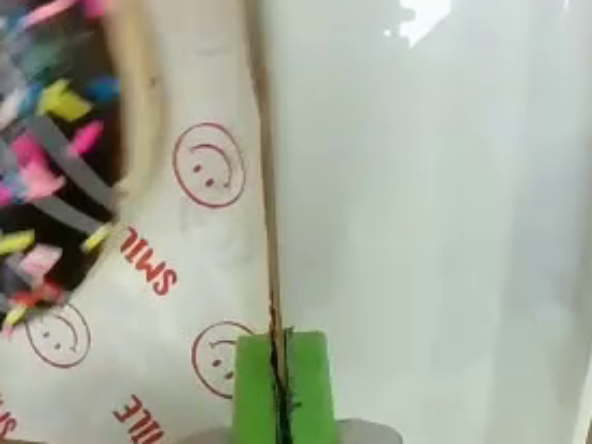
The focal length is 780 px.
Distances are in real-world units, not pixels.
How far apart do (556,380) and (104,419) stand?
0.11 metres

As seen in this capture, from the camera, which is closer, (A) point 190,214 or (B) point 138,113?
(B) point 138,113

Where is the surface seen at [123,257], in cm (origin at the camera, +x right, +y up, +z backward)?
(-3.7, -0.8, -16.6)

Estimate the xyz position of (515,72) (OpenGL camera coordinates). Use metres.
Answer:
(0.045, 0.030, -0.153)

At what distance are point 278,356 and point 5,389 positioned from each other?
3.30 inches

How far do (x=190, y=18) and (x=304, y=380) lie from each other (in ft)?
0.24

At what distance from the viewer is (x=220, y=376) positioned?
17.4 centimetres

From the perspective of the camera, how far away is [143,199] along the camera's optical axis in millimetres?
157

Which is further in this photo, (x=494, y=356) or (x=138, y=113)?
(x=494, y=356)

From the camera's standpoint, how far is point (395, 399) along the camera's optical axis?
18.2cm

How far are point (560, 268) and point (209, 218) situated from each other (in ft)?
0.25

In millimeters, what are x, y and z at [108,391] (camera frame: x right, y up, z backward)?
(-44, -41, -178)

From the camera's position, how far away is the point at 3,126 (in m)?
0.13

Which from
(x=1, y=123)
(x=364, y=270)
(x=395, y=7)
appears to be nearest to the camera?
(x=1, y=123)

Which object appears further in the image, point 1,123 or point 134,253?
point 134,253

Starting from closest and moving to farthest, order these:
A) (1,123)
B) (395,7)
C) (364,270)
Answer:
(1,123), (395,7), (364,270)

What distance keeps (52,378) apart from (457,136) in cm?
10.9

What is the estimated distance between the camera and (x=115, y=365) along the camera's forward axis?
17.6 cm

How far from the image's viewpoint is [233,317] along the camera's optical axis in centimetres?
17.0

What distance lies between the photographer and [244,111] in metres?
0.16

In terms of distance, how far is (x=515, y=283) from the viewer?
168 mm

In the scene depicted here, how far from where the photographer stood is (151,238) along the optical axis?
0.16 m

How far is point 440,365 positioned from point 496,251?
0.101 ft
